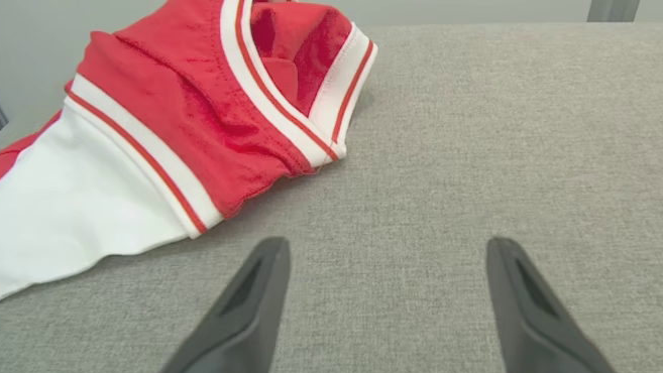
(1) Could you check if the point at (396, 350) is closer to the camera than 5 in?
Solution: no
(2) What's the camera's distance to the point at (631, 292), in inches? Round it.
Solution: 8 in from the camera.
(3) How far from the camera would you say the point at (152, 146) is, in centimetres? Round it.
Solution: Looks like 24 cm.
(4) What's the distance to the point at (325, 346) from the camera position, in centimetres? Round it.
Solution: 19 cm.
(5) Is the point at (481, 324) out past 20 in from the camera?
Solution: no
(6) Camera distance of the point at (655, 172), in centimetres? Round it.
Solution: Estimated at 24 cm.
